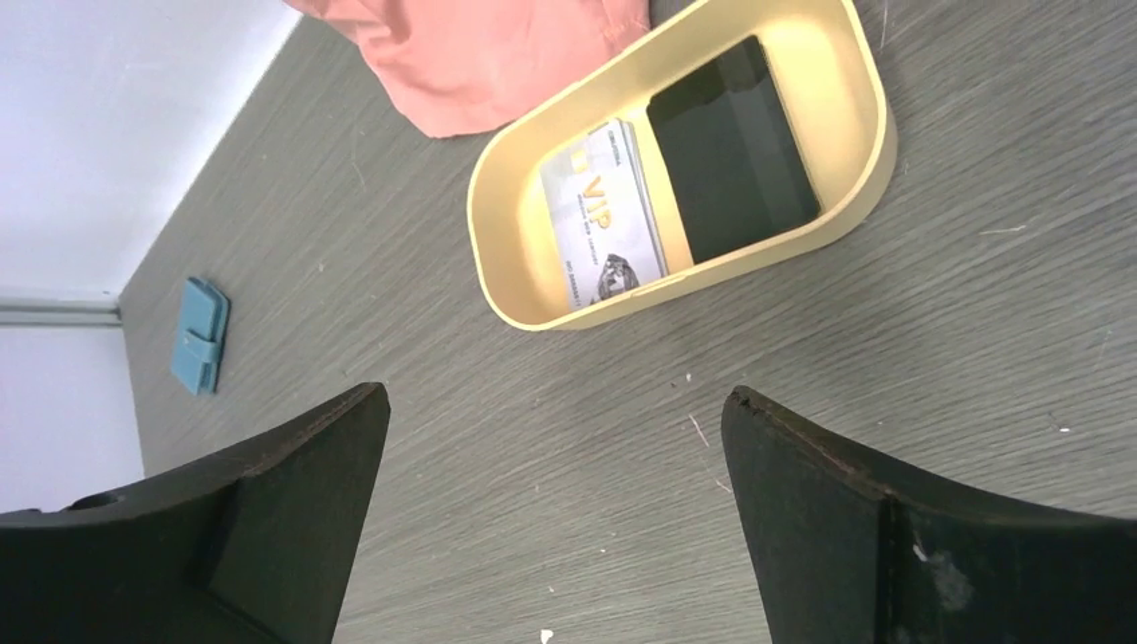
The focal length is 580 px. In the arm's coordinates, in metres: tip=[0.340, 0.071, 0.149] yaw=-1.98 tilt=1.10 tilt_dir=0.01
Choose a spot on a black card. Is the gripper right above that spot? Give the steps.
Black card: at (731, 148)
Spot straight below the gripper: (747, 388)
Error right in the picture ≈ 0.001 m
Error up in the picture ≈ 0.103 m
Picture right, in the arm's axes = (cos(yaw), sin(yaw)) = (cos(-1.98), sin(-1.98)) = (-0.398, -0.917)
Picture up, in the arm's axes = (-sin(yaw), cos(yaw)) = (0.917, -0.398)
Move = error right × picture right + error up × picture up = 0.001 × (-0.398, -0.917) + 0.103 × (0.917, -0.398) = (0.094, -0.042) m
Target = tip + move = (0.340, 0.071) + (0.094, -0.042) = (0.434, 0.029) m
Length of the move = √(0.094² + (-0.042)²) = 0.103 m
Lined up (within 0.02 m)? 0.103 ≥ 0.02, so no
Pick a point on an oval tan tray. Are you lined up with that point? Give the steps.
Oval tan tray: at (510, 289)
Spot straight below the gripper: (747, 388)
Error right in the picture ≈ -0.111 m
Error up in the picture ≈ 0.050 m
Picture right, in the arm's axes = (cos(yaw), sin(yaw)) = (cos(-1.98), sin(-1.98)) = (-0.398, -0.917)
Picture up, in the arm's axes = (-sin(yaw), cos(yaw)) = (0.917, -0.398)
Move = error right × picture right + error up × picture up = -0.111 × (-0.398, -0.917) + 0.050 × (0.917, -0.398) = (0.090, 0.082) m
Target = tip + move = (0.340, 0.071) + (0.090, 0.082) = (0.430, 0.153) m
Length of the move = √(0.090² + 0.082²) = 0.122 m
Lined up (within 0.02 m)? 0.122 ≥ 0.02, so no
